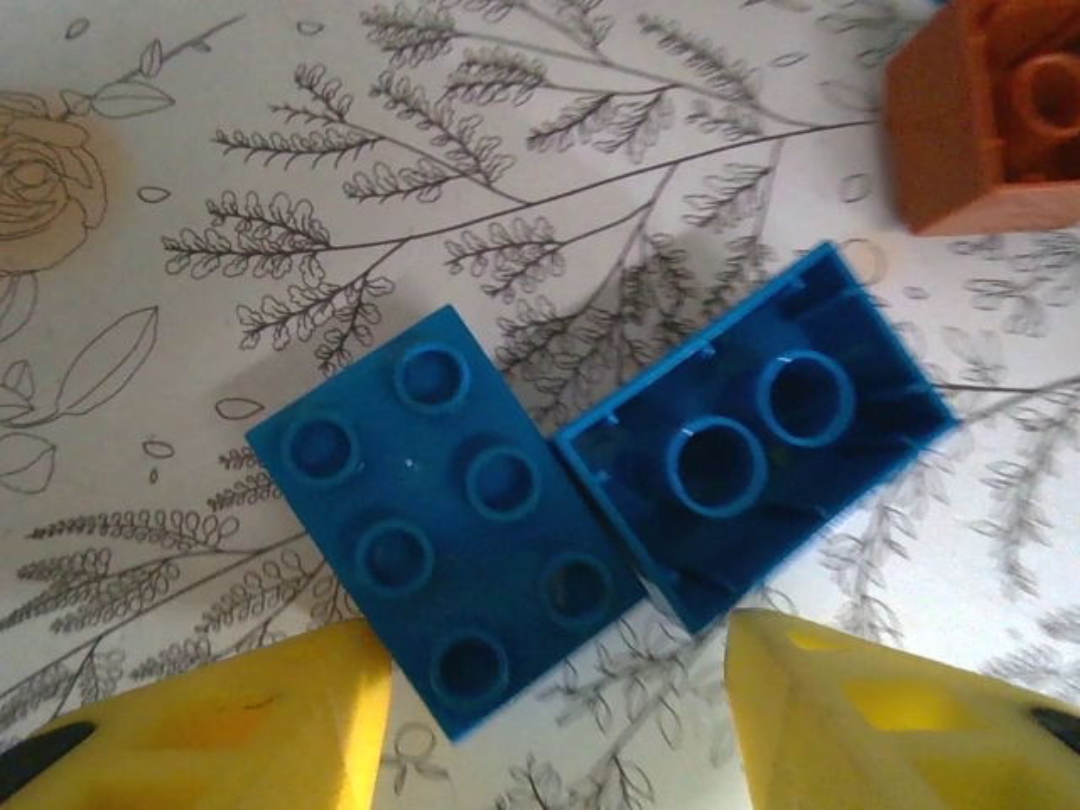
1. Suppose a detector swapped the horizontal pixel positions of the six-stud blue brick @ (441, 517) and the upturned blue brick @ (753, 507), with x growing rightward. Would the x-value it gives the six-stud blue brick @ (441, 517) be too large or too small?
Too large.
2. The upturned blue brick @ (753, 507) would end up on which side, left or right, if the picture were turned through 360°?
Right.
